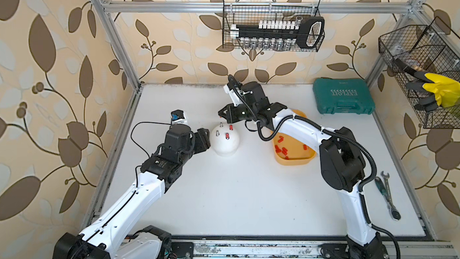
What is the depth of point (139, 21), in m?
1.002
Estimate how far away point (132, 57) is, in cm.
115.2
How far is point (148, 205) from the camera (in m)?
0.526
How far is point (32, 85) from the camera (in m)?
0.652
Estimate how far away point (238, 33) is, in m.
0.848
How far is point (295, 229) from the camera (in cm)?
83.3
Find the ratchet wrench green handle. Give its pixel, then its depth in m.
(382, 184), 0.893 m
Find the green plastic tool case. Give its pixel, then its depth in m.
(333, 95), 1.125 m
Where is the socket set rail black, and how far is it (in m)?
(307, 32), 0.856 m
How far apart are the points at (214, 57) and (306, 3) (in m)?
0.459
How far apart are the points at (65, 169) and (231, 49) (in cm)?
77.9
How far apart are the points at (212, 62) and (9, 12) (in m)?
0.727
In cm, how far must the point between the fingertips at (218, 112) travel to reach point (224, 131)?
7.9
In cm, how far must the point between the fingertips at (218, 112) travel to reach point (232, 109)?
10.7
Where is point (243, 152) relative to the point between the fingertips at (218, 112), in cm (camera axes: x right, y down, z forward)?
9.6, 16.5, 6.2
